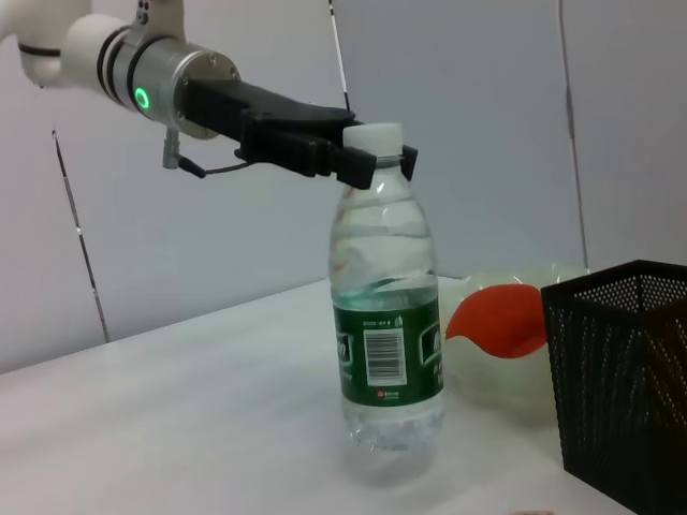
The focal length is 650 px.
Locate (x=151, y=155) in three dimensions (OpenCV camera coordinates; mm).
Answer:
(-263, -138, 863)

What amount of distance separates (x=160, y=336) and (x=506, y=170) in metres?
0.47

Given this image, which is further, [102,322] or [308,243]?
[308,243]

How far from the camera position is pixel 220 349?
28.87 inches

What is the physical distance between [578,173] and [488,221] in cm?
14.8

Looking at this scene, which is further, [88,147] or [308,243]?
[308,243]

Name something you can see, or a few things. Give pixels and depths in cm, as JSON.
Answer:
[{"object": "orange", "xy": [499, 320], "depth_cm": 50.1}]

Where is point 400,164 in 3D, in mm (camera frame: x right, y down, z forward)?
(28, -53, 364)

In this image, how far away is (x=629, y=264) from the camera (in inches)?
14.99

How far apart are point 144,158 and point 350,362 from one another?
591 mm

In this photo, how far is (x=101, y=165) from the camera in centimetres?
83.8

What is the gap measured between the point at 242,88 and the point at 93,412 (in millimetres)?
364

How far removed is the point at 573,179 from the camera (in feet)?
2.16

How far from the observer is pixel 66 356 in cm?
80.9

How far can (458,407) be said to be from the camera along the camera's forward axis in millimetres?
484

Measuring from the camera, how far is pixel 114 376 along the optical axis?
2.310 ft

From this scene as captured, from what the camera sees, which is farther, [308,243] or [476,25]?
[308,243]

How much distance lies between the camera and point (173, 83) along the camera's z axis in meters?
0.41
